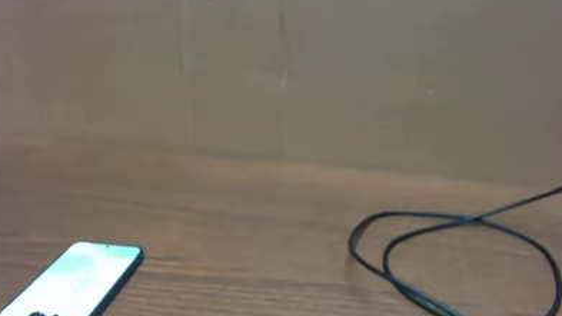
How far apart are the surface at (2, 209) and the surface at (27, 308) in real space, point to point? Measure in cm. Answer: 20.9cm
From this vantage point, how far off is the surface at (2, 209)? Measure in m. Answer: 0.538m
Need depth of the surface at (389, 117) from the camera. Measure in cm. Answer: 60.1cm
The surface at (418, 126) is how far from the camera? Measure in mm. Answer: 594mm
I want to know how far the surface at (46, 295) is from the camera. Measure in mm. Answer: 384mm
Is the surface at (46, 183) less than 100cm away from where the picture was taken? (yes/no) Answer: yes
